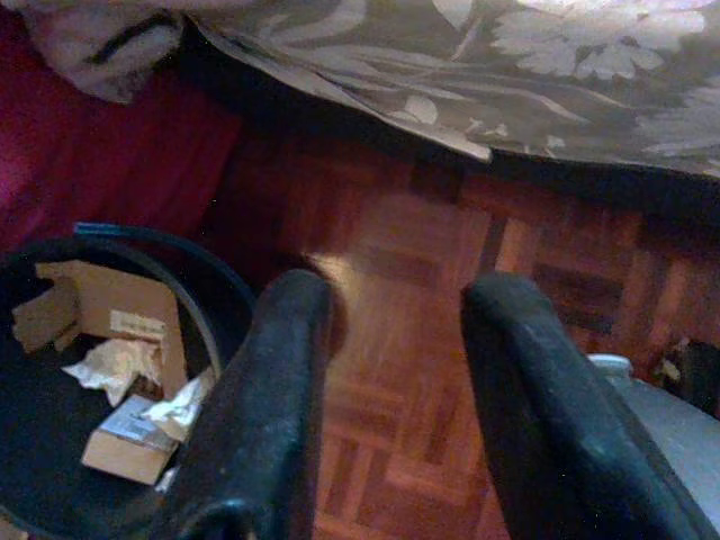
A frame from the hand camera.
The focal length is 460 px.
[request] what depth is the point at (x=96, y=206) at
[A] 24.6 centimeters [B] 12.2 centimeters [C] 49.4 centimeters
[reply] C
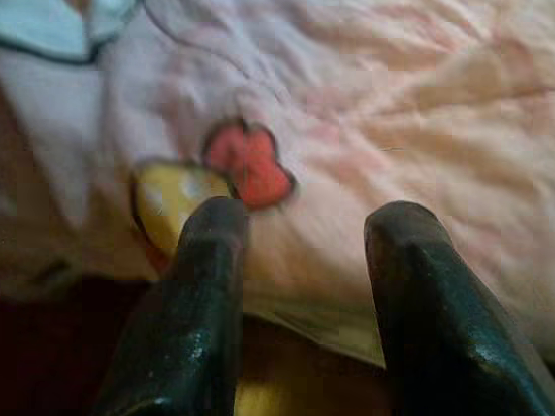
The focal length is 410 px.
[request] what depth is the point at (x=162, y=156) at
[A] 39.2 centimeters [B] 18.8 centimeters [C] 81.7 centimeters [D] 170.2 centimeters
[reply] B
